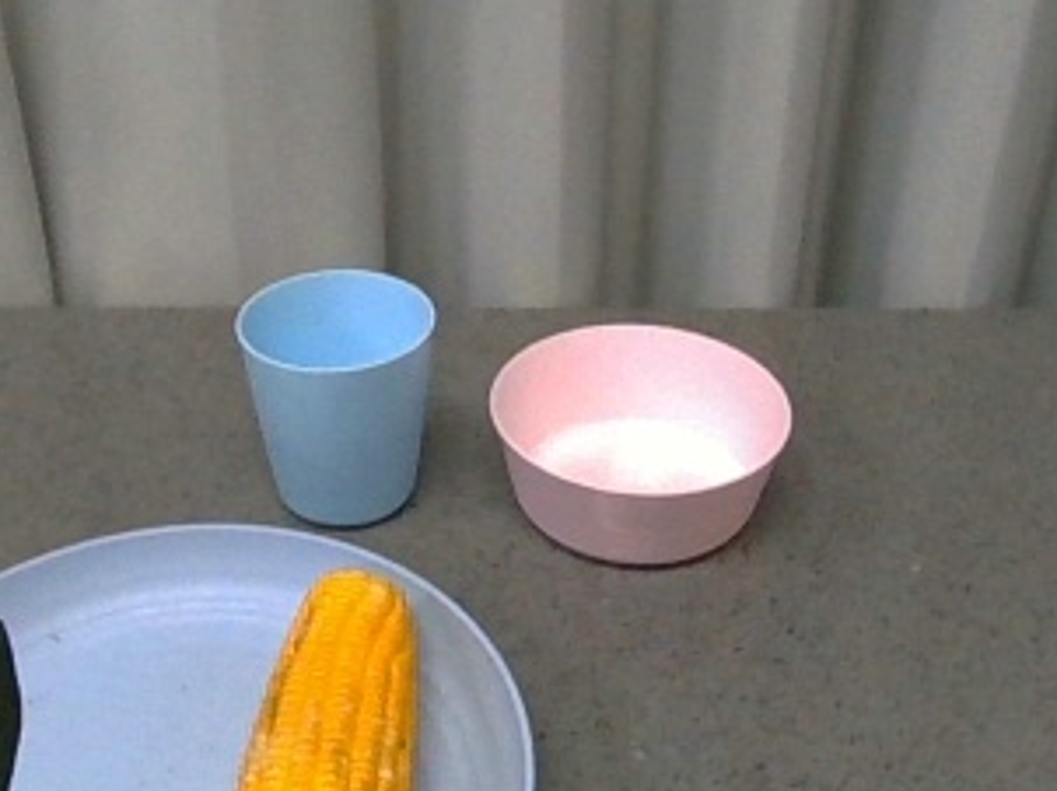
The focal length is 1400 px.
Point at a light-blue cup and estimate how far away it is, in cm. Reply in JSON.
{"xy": [334, 341], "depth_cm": 57.8}
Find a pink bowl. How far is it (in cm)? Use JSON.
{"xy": [645, 432], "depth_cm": 60.6}
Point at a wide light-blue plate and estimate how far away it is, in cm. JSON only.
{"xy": [148, 631], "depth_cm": 50.0}
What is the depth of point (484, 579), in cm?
53.4
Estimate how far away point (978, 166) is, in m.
0.687
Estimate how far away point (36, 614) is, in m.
0.496
